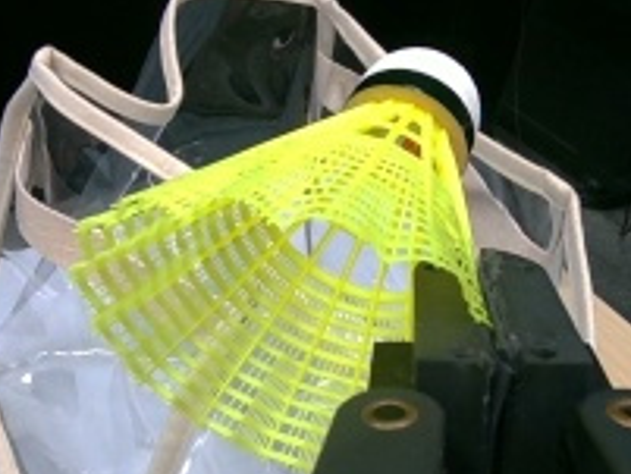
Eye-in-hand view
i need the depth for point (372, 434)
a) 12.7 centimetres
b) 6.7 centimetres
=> b
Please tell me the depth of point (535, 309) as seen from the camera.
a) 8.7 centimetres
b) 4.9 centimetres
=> a
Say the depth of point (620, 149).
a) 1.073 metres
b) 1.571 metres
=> b
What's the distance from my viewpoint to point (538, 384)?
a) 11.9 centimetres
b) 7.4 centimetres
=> b
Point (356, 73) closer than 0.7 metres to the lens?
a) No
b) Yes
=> b
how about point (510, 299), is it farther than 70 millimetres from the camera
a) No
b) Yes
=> b
